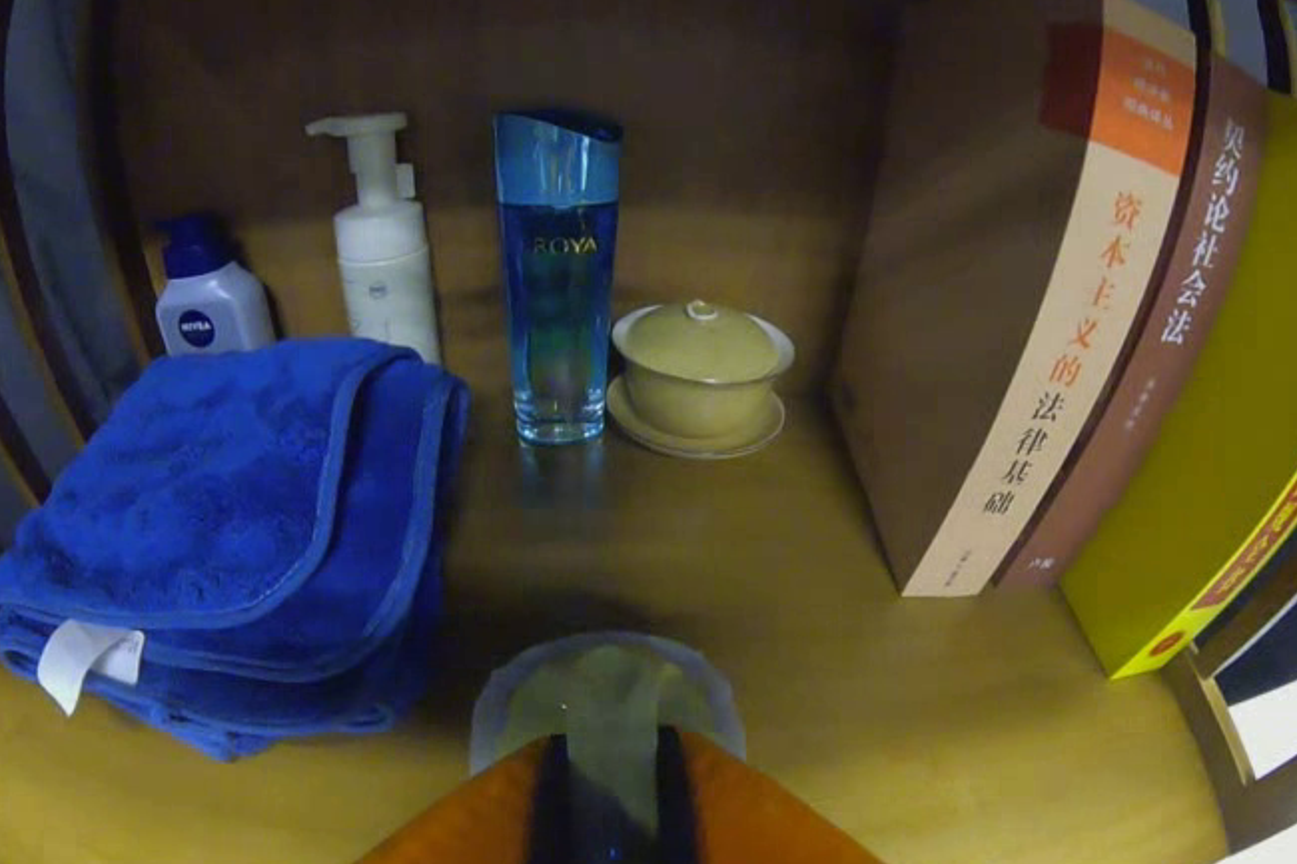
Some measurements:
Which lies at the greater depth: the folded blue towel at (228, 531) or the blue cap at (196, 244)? I think the blue cap.
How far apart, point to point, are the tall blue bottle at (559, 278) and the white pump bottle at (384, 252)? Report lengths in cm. They're about 9.2 centimeters apart.
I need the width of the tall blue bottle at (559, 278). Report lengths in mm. Around 49 millimeters across.
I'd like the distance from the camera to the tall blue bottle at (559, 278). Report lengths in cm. Around 27.7 centimeters.
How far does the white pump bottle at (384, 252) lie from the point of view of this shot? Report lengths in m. Estimated at 0.287 meters.
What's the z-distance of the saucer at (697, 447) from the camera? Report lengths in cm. Roughly 32.0 centimeters from the viewpoint.
